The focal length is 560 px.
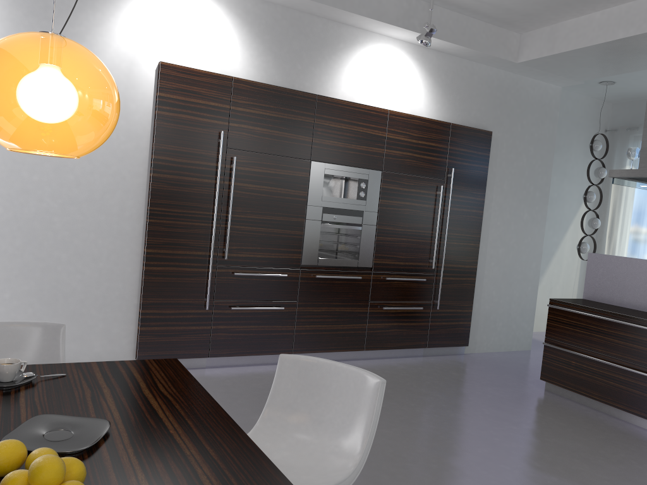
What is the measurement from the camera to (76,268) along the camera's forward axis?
430cm

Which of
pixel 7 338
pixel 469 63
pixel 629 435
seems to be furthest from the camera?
pixel 469 63

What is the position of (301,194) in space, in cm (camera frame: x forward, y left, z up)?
(510, 20, 43)

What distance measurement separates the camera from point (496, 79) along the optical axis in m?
6.19

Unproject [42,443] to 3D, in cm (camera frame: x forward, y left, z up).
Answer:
(142, 71, -51)

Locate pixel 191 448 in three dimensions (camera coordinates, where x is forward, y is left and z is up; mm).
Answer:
(1502, 355, -551)

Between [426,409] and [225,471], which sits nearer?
[225,471]

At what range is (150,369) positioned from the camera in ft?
7.05

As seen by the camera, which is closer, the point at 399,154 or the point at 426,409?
the point at 426,409

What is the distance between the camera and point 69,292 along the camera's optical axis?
429cm

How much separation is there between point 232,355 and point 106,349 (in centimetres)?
105

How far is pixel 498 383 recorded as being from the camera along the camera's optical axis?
528 centimetres

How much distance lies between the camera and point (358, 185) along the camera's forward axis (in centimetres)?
539

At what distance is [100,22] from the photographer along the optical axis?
4220mm

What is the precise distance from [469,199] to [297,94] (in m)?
2.29

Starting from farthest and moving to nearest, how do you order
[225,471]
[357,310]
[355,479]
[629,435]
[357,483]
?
1. [357,310]
2. [629,435]
3. [357,483]
4. [355,479]
5. [225,471]

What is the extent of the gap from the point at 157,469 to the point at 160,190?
339cm

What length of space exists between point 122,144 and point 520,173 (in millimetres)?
4413

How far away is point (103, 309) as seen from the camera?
14.5ft

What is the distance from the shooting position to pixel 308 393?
7.95 feet

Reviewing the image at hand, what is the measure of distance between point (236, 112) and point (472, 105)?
272 cm

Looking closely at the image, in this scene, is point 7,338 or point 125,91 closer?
point 7,338

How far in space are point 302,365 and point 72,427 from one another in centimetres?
110
